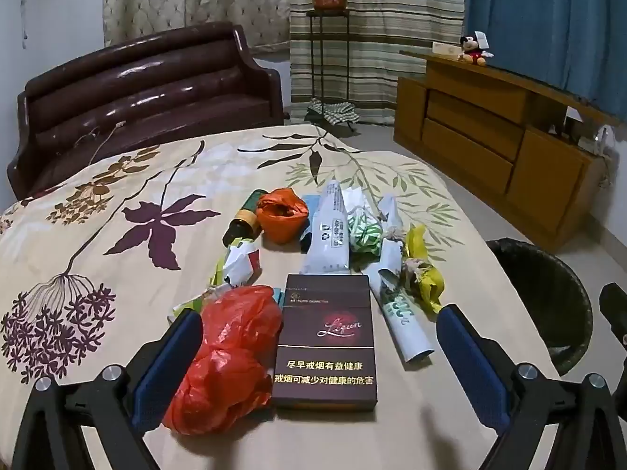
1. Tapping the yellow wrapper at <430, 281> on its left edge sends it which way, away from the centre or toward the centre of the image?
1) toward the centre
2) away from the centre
2) away from the centre
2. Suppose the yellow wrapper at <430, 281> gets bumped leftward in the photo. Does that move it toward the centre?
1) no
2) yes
2) yes
